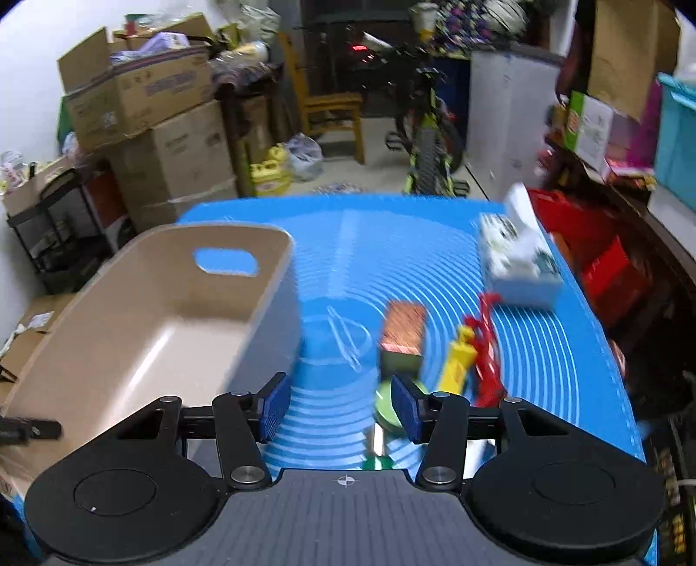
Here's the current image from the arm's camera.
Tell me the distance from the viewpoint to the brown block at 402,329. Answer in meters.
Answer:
About 0.277 meters
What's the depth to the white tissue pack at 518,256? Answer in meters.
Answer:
About 0.312 meters
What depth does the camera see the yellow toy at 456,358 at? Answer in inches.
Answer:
About 10.7 inches
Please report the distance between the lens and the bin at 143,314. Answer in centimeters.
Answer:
About 32.8 centimeters
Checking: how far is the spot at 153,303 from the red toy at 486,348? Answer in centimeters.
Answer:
About 36.6 centimeters
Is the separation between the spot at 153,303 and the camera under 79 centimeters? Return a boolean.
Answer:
True
